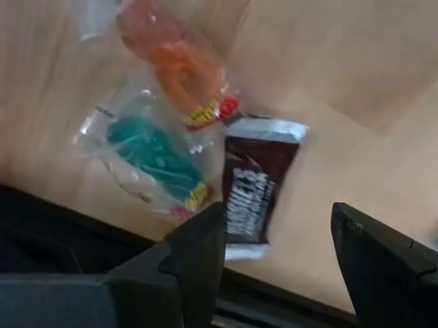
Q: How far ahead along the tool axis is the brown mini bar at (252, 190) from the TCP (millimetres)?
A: 25 millimetres
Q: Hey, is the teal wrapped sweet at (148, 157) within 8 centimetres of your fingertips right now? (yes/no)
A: yes
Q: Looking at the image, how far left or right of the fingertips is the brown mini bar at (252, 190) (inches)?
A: left: 0.5 inches
